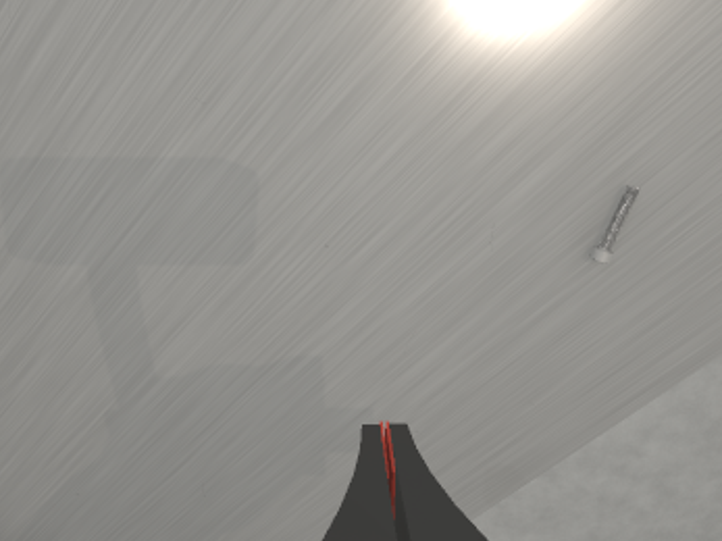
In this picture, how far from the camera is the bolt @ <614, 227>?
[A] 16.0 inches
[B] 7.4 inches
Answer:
B
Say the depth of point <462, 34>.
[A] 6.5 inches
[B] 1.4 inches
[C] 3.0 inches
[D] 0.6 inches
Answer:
A
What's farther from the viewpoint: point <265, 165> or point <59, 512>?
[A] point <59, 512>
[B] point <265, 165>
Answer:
A
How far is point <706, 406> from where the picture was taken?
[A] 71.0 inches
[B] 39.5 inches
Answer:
B
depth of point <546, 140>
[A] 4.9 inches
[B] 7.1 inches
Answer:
B
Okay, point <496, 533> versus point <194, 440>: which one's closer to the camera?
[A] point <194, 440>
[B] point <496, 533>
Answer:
A
